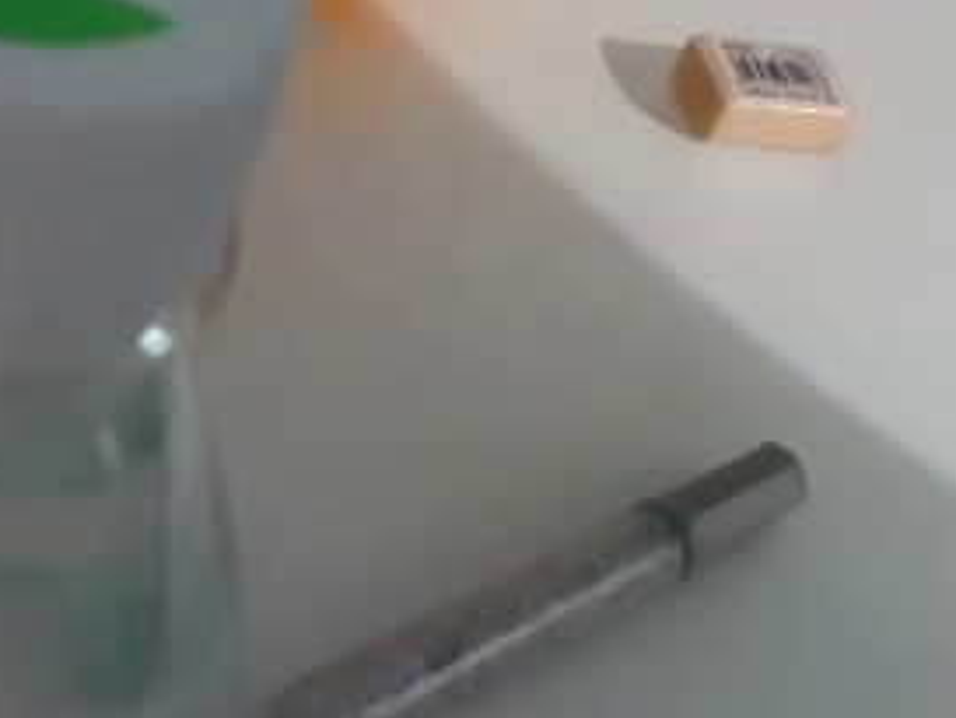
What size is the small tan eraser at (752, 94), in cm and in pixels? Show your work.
True span ≈ 3.5 cm
Endpoints: (676, 84), (849, 107)
Apparent span = √((849 − 676)² + (107 − 84)²) = 175 px
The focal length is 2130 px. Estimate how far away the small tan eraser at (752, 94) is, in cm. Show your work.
Distance from the camera = focal length × true span ÷ apparent span = 2130 × 3.5 ÷ 175 = 42.6 cm
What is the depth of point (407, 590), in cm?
32.0
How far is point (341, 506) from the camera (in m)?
0.327
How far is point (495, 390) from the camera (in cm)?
35.6
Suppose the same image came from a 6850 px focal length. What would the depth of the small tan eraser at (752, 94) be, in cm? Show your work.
Distance from the camera = focal length × true span ÷ apparent span = 6850 × 3.5 ÷ 175 = 137.0 cm
